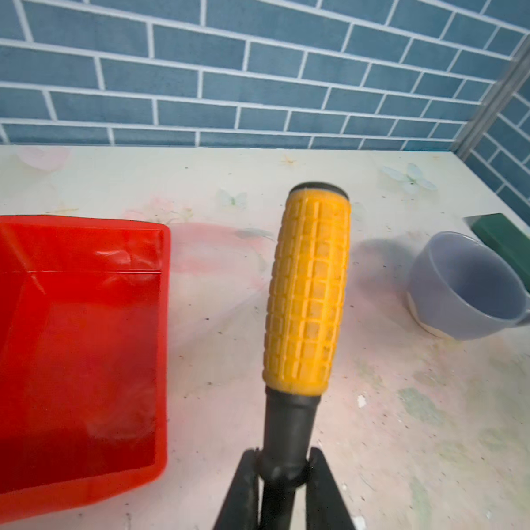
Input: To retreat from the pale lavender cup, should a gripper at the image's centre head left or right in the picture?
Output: left
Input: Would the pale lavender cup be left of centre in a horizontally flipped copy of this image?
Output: yes
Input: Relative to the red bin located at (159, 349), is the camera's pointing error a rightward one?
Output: yes
